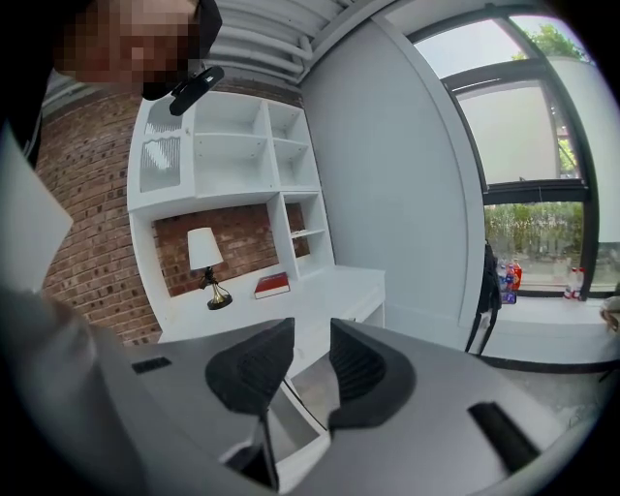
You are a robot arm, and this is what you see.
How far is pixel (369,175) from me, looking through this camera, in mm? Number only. 916
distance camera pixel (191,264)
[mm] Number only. 557
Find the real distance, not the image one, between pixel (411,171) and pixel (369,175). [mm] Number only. 282
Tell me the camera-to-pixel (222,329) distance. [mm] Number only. 446
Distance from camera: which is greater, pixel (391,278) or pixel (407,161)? pixel (391,278)
